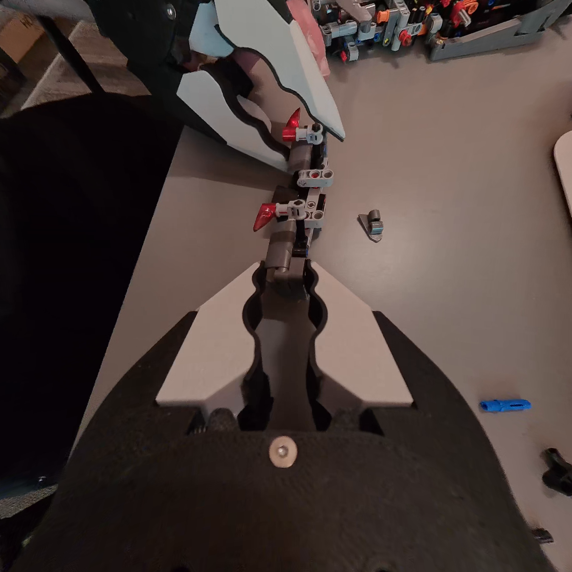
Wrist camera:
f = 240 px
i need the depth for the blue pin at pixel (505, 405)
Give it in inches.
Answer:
5.2 inches
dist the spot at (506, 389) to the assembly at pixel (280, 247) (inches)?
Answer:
6.1 inches
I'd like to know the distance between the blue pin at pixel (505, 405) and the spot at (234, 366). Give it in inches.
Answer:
6.1 inches
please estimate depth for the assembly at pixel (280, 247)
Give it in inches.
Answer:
5.4 inches
